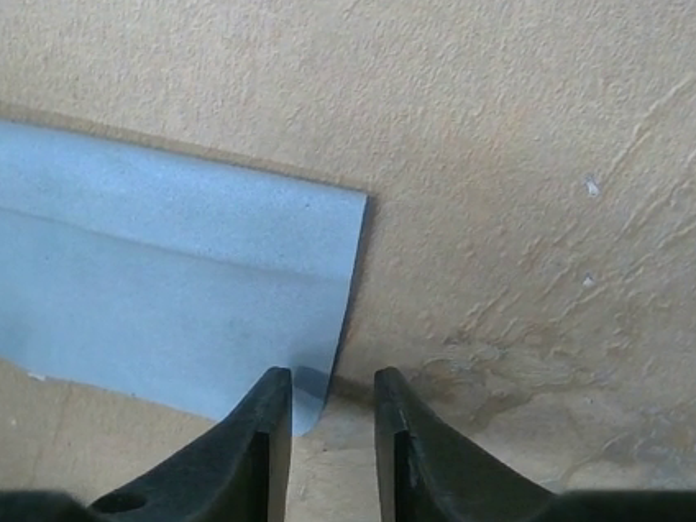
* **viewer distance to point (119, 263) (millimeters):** 151
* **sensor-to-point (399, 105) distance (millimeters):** 129
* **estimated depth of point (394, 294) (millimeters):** 144
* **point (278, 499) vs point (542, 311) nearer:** point (278, 499)
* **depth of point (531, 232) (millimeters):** 134
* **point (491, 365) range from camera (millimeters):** 146
